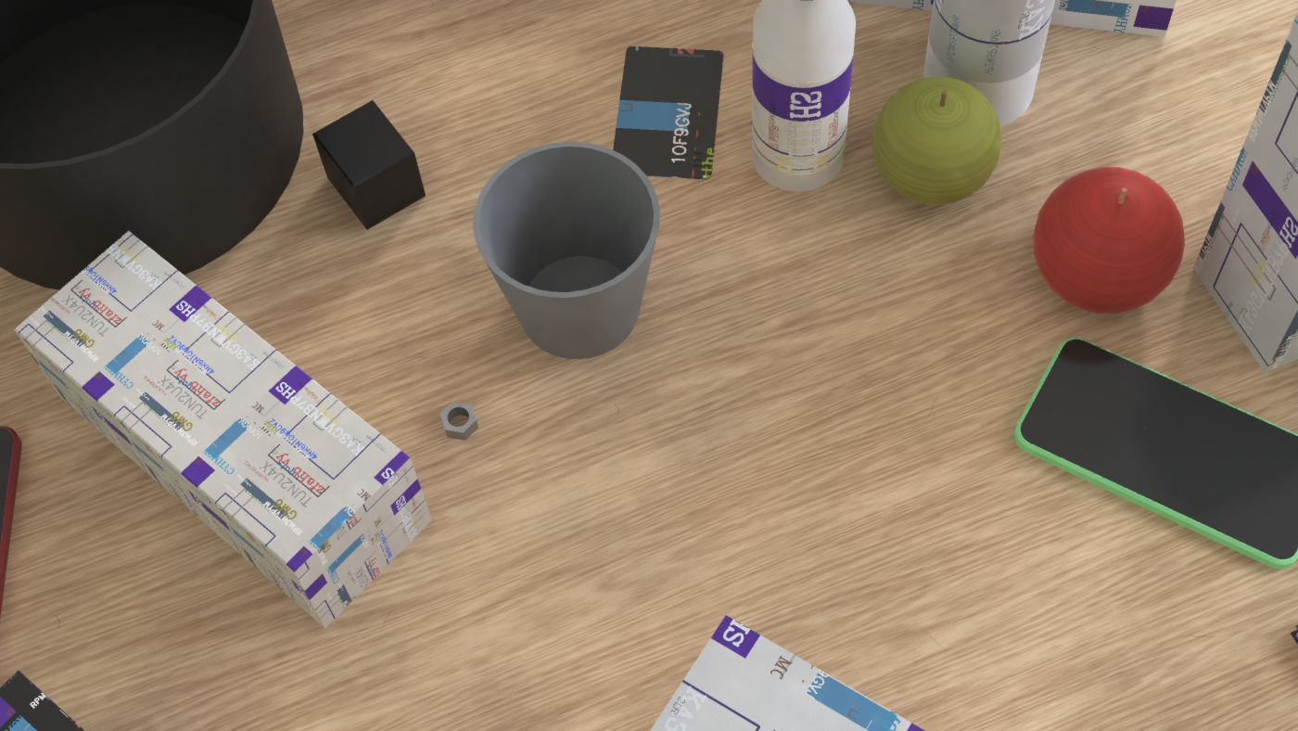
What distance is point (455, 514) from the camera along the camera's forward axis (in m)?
0.87

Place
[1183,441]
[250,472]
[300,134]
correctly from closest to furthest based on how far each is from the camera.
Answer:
[250,472], [1183,441], [300,134]

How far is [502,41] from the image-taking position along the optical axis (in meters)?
1.01

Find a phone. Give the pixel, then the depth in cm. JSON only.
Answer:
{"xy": [1167, 449], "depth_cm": 86.6}

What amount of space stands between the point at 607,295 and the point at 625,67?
0.667ft

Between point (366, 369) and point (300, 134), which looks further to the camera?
point (300, 134)

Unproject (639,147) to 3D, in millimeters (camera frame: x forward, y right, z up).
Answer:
(974, -5, 116)

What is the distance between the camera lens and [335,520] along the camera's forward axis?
79.9 centimetres

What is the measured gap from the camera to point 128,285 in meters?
0.86

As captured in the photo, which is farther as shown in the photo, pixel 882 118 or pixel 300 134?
pixel 300 134

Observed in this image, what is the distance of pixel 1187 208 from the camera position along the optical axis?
942mm

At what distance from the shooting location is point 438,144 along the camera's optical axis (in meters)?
0.98

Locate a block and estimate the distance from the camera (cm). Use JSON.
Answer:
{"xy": [369, 164], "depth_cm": 92.7}

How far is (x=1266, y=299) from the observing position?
86.4cm

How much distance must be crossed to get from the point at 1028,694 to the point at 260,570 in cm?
36.0

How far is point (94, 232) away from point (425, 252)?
6.50 inches

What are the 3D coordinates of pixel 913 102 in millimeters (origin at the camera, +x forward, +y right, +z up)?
(910, 132, 131)

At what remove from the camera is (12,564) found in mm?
871

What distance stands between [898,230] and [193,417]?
36.8cm
